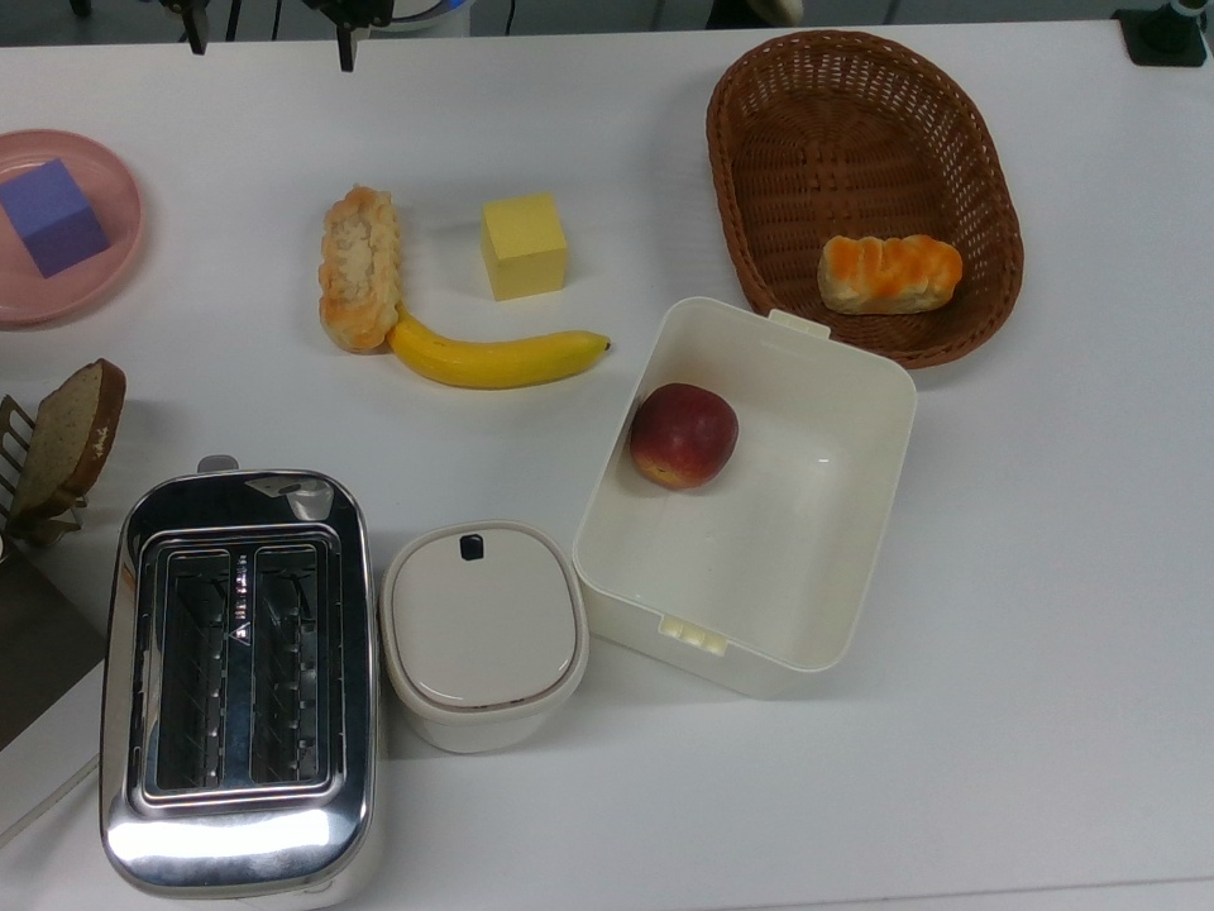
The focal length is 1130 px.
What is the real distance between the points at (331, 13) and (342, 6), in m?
0.007
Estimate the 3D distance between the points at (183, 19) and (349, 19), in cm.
10.2
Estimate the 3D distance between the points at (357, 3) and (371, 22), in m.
0.014
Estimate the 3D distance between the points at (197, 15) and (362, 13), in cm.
10.5
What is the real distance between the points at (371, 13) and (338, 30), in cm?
2.8
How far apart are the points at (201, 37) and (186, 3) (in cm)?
3.9
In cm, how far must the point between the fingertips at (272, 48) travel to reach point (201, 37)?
4.3
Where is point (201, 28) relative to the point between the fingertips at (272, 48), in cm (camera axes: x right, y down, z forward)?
-4.1, -0.9, -1.0
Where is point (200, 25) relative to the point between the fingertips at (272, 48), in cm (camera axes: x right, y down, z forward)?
-4.1, -0.8, -1.5
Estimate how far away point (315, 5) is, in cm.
63.9
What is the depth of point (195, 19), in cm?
67.6
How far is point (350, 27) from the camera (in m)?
0.658
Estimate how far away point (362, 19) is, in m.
0.658
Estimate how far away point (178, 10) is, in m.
0.660
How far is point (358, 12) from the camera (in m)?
0.653
